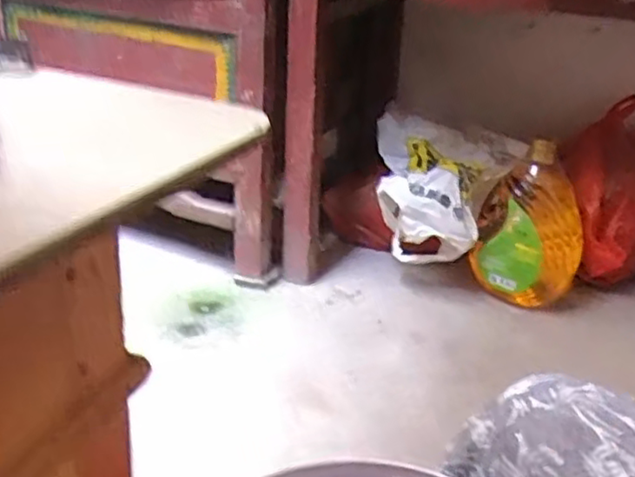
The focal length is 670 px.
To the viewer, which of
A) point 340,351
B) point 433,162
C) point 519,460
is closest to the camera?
point 519,460

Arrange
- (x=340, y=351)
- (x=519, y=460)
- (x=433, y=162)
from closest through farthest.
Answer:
(x=519, y=460) < (x=340, y=351) < (x=433, y=162)

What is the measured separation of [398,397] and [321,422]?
148mm

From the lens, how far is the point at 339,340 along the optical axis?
50.79 inches

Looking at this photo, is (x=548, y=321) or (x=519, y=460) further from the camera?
(x=548, y=321)

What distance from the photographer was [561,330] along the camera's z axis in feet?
4.127

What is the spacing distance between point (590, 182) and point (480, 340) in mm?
399

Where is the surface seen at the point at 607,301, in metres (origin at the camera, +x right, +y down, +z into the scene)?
(0.578, 0.124, 1.326)

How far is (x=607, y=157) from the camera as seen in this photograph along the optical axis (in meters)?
1.392

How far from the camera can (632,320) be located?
126.3cm

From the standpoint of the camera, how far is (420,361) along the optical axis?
1.241 meters

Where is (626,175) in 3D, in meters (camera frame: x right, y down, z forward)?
(0.635, -0.128, 1.348)

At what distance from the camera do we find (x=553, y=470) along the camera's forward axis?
452mm

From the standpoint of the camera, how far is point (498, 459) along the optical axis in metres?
0.488

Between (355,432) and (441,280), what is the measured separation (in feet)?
1.538

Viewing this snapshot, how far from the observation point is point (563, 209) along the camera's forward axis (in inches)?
54.50

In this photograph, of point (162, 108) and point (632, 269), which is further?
point (632, 269)

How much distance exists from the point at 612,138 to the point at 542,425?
3.686 feet

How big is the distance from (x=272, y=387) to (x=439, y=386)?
0.934 ft

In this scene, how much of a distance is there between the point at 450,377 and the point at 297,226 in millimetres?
442

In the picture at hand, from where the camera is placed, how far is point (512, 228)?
131.3 cm

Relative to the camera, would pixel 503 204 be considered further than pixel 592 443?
Yes

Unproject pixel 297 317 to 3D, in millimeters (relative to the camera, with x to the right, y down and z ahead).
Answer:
(-38, 154, 1346)
